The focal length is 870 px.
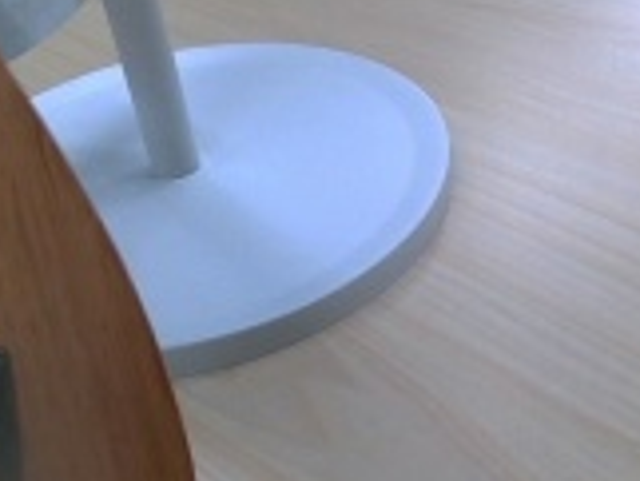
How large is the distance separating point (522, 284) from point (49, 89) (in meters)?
0.240

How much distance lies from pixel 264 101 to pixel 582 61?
0.142 m

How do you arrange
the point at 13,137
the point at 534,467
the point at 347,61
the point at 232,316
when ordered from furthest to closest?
1. the point at 347,61
2. the point at 232,316
3. the point at 534,467
4. the point at 13,137

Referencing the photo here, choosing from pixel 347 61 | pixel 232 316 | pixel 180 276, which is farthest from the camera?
pixel 347 61

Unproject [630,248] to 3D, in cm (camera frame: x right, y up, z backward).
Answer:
(10.1, -0.3, -28.1)

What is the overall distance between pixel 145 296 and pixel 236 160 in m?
0.078

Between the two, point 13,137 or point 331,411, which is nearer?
point 13,137

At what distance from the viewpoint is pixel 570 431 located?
0.735ft

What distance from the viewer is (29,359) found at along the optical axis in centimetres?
12.0

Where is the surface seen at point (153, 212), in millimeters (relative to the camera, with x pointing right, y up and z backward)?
(-60, 9, -314)

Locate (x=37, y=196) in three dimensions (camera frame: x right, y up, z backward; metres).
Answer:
(-0.037, 0.006, -0.115)

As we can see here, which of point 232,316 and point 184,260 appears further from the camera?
point 184,260

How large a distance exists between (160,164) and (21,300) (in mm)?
214

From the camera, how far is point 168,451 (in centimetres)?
12.3

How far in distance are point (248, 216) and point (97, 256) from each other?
0.188 meters

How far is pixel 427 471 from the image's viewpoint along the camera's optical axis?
0.721 feet

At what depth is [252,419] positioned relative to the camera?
0.795 ft

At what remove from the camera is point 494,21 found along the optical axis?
43.1cm

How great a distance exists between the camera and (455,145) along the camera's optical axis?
34.5cm

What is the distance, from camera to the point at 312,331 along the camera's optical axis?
266mm

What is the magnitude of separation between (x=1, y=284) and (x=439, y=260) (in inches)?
7.50

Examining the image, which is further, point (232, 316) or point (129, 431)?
point (232, 316)

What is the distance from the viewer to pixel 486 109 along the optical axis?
365 millimetres
